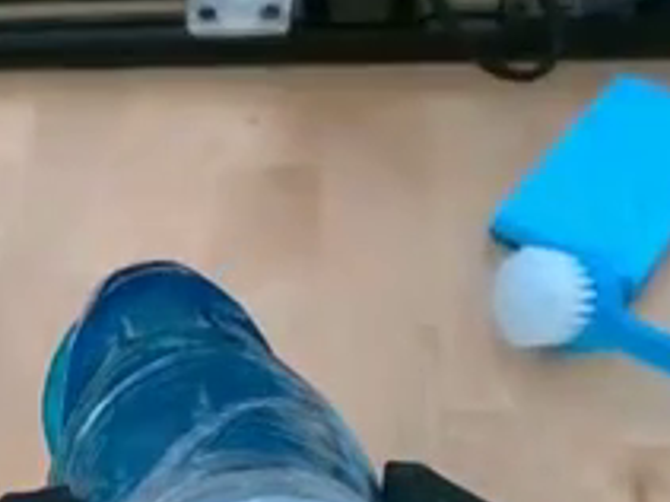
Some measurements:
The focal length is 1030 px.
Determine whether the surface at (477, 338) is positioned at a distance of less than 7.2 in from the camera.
no
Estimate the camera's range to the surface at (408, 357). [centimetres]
roughly 42.2 cm
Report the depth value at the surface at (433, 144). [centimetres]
roughly 49.5 cm
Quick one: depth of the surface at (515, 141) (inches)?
roughly 19.6 in
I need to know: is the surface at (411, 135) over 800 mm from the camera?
no
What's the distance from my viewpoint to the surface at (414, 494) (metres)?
roughly 0.099 m
